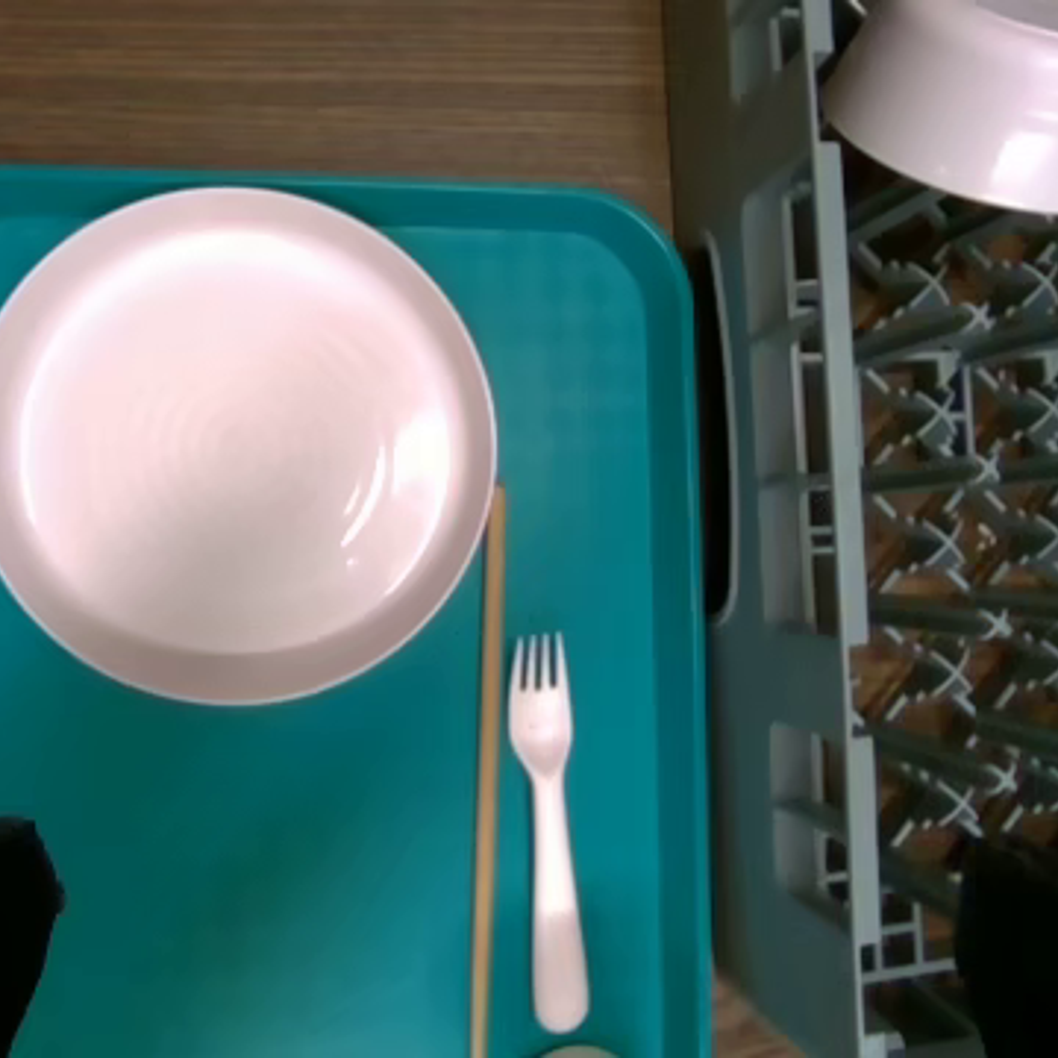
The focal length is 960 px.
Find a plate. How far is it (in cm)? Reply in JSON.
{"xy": [233, 442], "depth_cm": 36.0}
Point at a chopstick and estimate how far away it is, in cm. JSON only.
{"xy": [495, 518], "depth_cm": 37.6}
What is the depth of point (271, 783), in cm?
36.3
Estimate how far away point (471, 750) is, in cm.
37.7
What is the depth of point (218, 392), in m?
0.36
